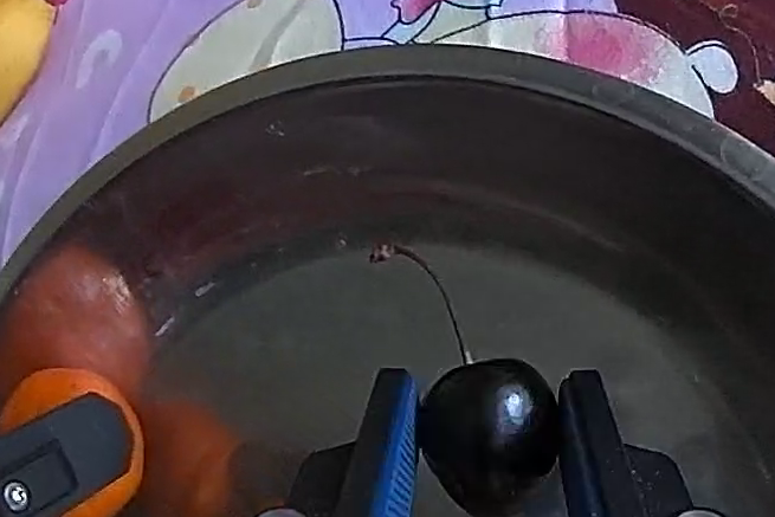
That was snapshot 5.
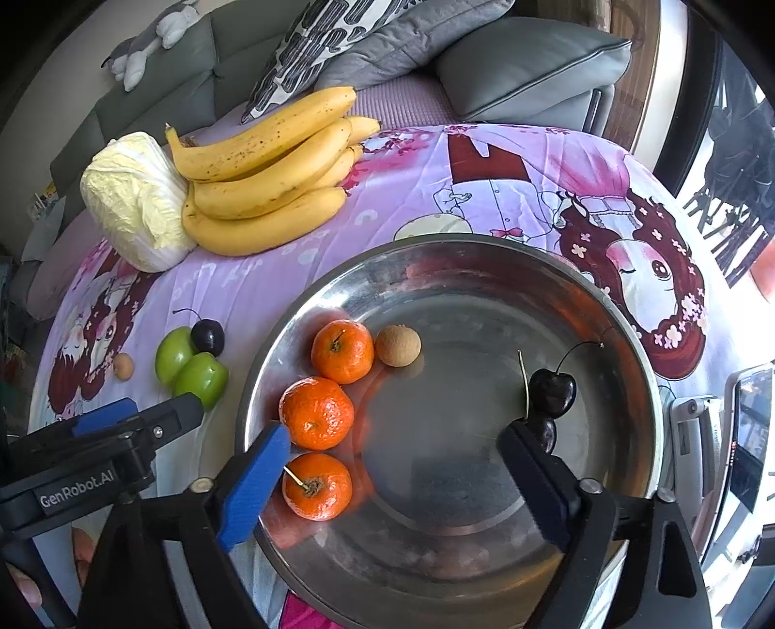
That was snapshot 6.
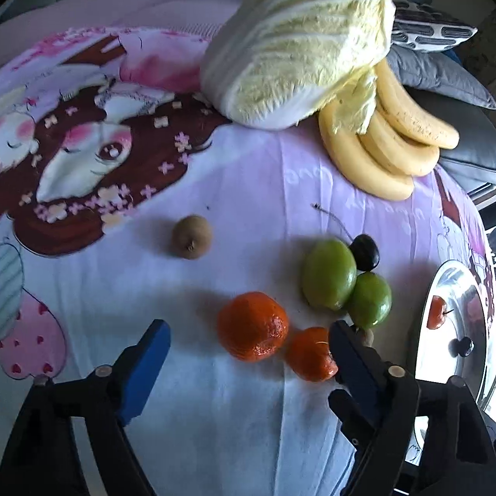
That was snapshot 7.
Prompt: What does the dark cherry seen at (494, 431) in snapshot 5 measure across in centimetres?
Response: 2.4

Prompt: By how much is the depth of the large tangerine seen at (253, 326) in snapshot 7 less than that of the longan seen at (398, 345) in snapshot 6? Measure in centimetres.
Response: 4.7

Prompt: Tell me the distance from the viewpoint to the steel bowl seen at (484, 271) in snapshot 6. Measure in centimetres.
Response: 18.1

